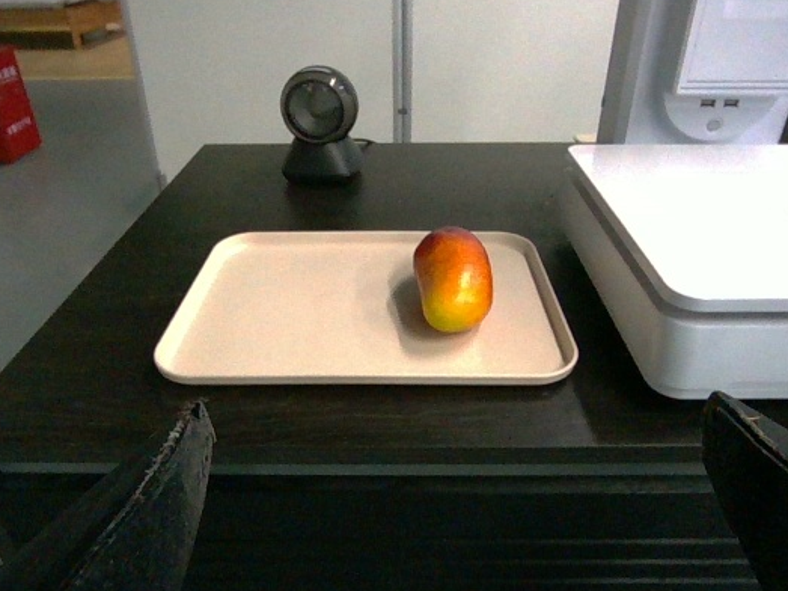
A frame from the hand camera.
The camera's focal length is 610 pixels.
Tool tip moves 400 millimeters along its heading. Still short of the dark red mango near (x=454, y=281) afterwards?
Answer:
No.
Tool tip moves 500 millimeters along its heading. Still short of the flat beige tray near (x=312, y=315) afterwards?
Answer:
No.
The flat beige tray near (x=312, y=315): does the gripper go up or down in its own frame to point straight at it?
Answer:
Down.
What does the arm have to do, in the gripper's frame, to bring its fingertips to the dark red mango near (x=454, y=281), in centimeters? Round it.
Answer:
Right: 3 centimeters, down: 16 centimeters, forward: 31 centimeters.
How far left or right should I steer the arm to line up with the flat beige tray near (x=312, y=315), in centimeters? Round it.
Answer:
Left: 8 centimeters.
